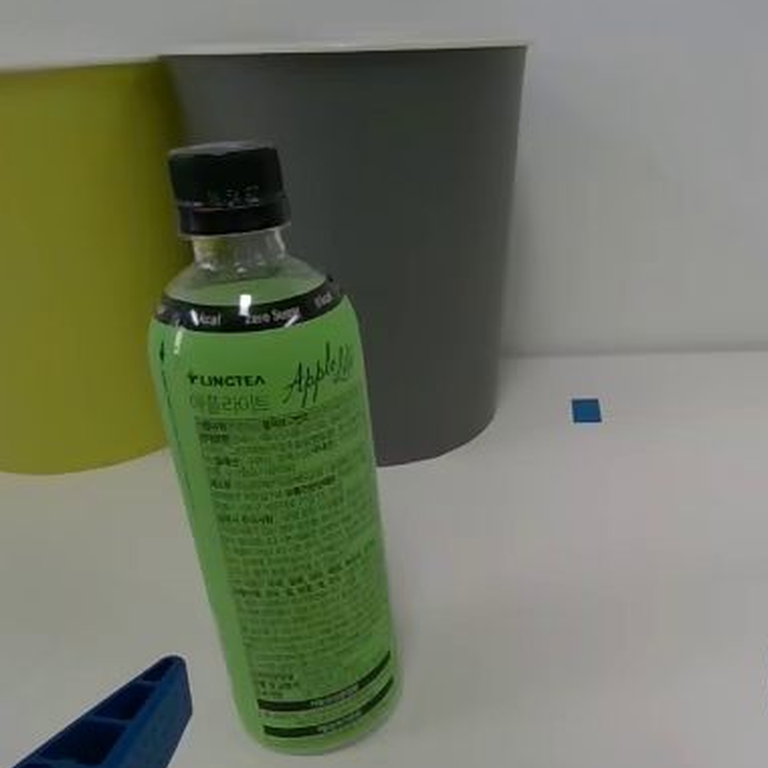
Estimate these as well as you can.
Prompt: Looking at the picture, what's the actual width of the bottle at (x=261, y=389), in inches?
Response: 2.3 inches

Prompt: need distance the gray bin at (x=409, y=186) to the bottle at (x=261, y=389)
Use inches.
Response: 8.5 inches

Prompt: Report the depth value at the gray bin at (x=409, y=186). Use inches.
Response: 15.7 inches

